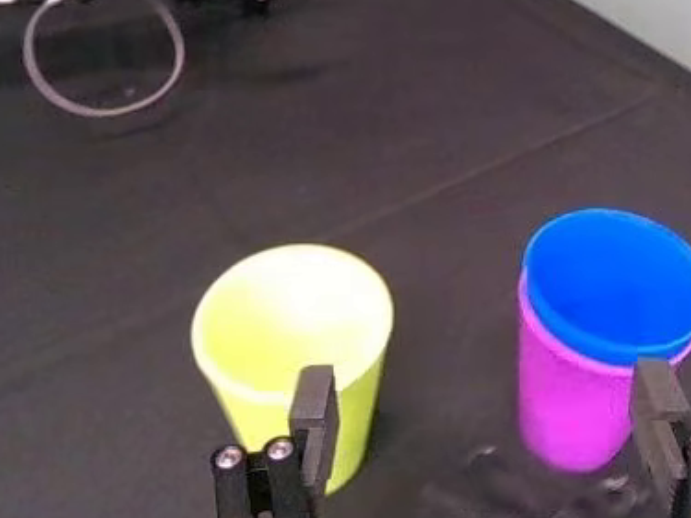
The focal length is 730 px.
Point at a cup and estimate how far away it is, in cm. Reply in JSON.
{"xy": [293, 306], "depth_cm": 26.8}
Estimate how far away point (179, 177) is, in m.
0.41
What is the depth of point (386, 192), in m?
0.41
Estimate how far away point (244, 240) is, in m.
0.38
